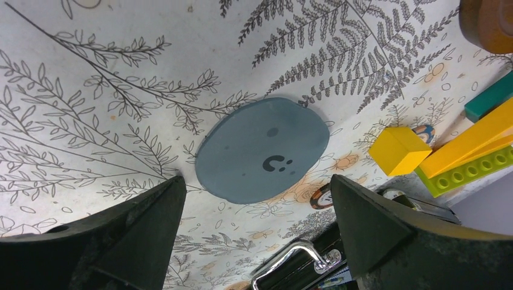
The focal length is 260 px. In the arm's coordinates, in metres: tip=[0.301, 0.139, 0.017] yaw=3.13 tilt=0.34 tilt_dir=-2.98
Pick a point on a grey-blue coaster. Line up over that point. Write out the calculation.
Grey-blue coaster: at (264, 145)
Where the gripper would land: (250, 162)
Gap right in the image ≈ 0.009 m
Gap up in the image ≈ 0.012 m
Image right, in the arm's axes = (cos(yaw), sin(yaw)) = (cos(3.13), sin(3.13)) = (-1.000, 0.012)
Image up, in the arm's axes = (-sin(yaw), cos(yaw)) = (-0.012, -1.000)
Move = gap right · image right + gap up · image up = 0.009 · (-1.000, 0.012) + 0.012 · (-0.012, -1.000) = (-0.009, -0.012) m
Target = tip + move = (0.301, 0.139) + (-0.009, -0.012) = (0.292, 0.127) m
Length of the move = √((-0.009)² + (-0.012)²) = 0.015 m
Lined up before moving (within 0.02 m)? 0.015 < 0.02, so yes
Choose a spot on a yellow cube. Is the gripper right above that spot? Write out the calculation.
Yellow cube: at (400, 150)
Where the gripper would land: (250, 162)
Gap right in the image ≈ 0.099 m
Gap up in the image ≈ -0.008 m (as if seen from straight overhead; perspective puts the point's pixel above the landing spot)
Image right, in the arm's axes = (cos(yaw), sin(yaw)) = (cos(3.13), sin(3.13)) = (-1.000, 0.012)
Image up, in the arm's axes = (-sin(yaw), cos(yaw)) = (-0.012, -1.000)
Move = gap right · image right + gap up · image up = 0.099 · (-1.000, 0.012) + (-0.008) · (-0.012, -1.000) = (-0.099, 0.009) m
Target = tip + move = (0.301, 0.139) + (-0.099, 0.009) = (0.202, 0.148) m
Length of the move = √((-0.099)² + 0.009²) = 0.099 m
Lined up (within 0.02 m)? 0.099 ≥ 0.02, so no
